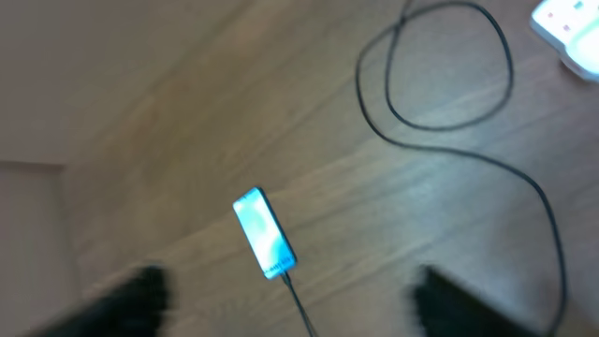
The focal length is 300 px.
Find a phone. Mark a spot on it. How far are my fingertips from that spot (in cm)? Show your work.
Where the fingertips would meet: at (296, 278), depth ~ 9.5 cm
Phone: at (269, 243), depth ~ 55.7 cm
Ahead = object depth - fingertip depth = 55.7 - 9.5 = 46.2 cm
Right of the fingertips ~ -5.1 cm
Down from the fingertips ~ 10.6 cm
Distance = sqrt(ahead**2 + right**2 + down**2) = sqrt(46.2**2 + (-5.1)**2 + 10.6**2) = 47.7 cm
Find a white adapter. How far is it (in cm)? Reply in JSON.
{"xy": [564, 20], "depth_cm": 35.0}
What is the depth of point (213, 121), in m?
0.642
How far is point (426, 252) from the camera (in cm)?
43.7
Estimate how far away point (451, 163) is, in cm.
42.4
